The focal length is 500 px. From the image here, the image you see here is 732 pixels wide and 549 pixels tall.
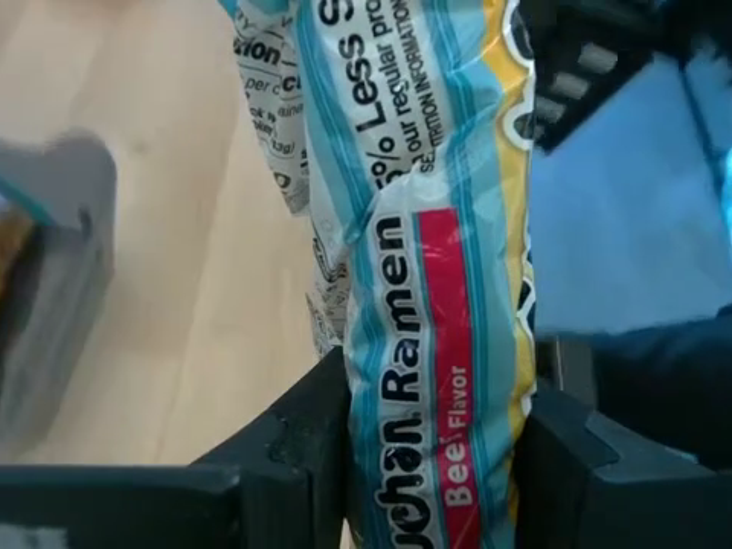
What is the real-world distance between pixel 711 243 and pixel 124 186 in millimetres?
2155

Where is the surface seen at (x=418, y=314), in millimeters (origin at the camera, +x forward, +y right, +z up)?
(71, 8, -6)

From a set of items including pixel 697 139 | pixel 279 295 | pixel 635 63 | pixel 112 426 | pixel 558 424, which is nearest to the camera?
pixel 558 424

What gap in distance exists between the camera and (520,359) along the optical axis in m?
0.072

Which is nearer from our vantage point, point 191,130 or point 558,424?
point 558,424

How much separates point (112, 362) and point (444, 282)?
0.235 meters

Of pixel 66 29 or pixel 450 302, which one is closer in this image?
pixel 450 302

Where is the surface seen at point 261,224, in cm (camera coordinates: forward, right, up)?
(31.3, -6.6, 3.1)

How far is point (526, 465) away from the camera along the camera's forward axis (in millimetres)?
74

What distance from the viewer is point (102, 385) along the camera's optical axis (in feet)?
0.808

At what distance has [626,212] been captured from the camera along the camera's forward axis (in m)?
1.772

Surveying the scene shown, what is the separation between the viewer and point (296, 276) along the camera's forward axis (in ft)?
1.010

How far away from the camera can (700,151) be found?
6.973ft

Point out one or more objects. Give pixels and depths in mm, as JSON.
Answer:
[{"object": "Maruchan packet", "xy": [423, 260], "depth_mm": 70}]

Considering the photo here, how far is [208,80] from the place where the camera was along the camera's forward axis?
1.131 ft

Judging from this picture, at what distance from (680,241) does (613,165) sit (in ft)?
1.222

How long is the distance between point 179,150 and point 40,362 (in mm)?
149

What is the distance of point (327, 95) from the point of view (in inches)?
2.96
